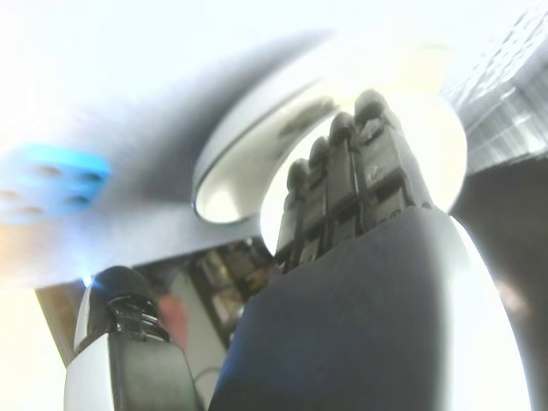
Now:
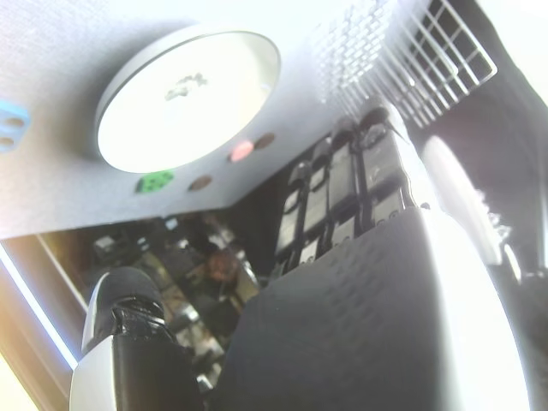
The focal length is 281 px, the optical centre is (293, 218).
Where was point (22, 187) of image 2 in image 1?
[100, 235]
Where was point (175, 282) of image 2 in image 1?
[234, 284]
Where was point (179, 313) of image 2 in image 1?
[235, 313]
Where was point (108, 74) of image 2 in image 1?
[212, 114]
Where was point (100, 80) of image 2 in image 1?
[201, 123]
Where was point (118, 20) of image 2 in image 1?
[238, 44]
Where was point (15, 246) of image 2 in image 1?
hidden
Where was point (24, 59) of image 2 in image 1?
[104, 101]
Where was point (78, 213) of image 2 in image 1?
[157, 249]
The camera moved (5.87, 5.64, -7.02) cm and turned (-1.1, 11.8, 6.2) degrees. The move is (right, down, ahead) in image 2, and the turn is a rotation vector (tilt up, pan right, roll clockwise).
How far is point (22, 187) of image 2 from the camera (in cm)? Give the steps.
In image 1: (100, 235)
Lens distortion: small
Corrected for the turn = (100, 235) rotated by (1.1, -11.8, -6.2) degrees = (3, 260)
Disparity in y = 260 - 187 = 73 px
Pixels from centre = 260 - 218 = 42 px
Depth = (focal length · move down - pixels from centre · move ahead) / disparity = (281 · 5.64 - 42 · (-7.02)) / 73 = (1584.84 - (-294.84)) / 73 = 1879.68 / 73 = 25.7 cm
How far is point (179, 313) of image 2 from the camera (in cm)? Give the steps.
In image 1: (235, 313)
Lens distortion: small
Corrected for the turn = (235, 313) rotated by (1.1, -11.8, -6.2) degrees = (183, 322)
Disparity in y = 322 - 313 = 9 px, too small to triangulate
Depth by eye ≈ 280.0 cm
